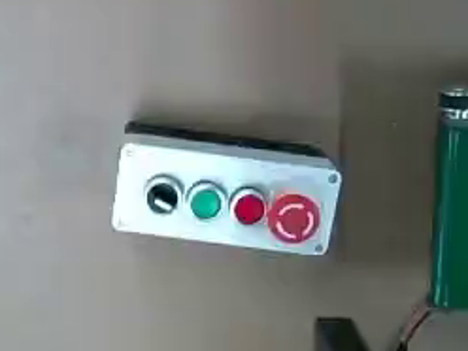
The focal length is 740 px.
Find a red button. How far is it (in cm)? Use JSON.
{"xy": [293, 221], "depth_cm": 54.5}
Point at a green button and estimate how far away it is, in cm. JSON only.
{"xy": [204, 202], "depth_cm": 55.5}
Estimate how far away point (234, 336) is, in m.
0.662
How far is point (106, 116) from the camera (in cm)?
62.1
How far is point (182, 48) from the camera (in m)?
0.609
